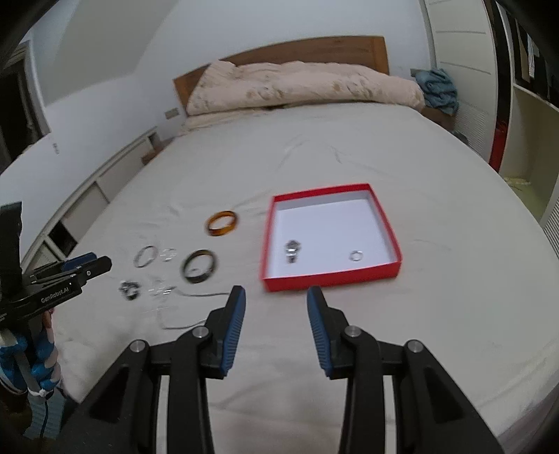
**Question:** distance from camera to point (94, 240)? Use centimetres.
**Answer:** Approximately 62.2 cm.

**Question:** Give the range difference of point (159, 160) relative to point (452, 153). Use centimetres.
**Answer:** It's 61.3 cm farther away.

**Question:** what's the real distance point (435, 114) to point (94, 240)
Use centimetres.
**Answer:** The distance is about 216.8 cm.

